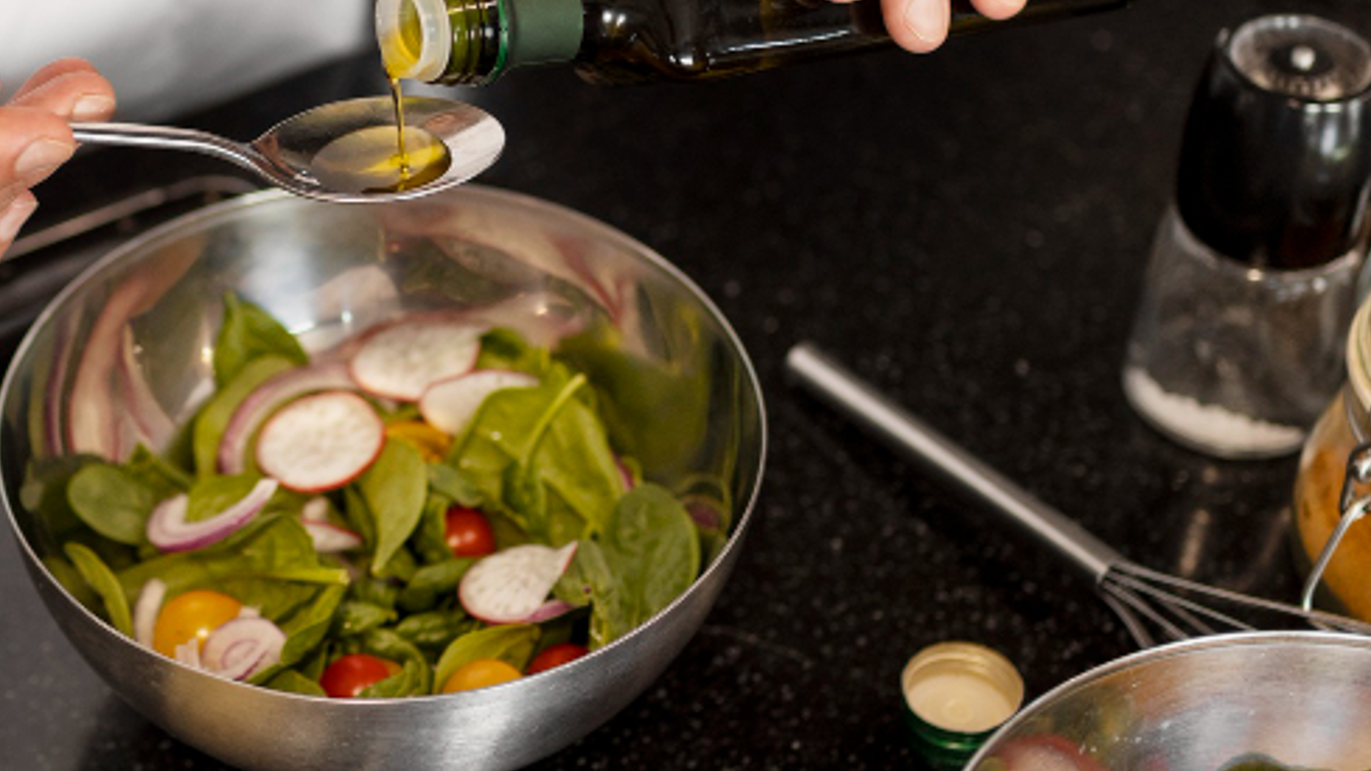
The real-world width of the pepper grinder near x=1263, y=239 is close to 5.0 centimeters.
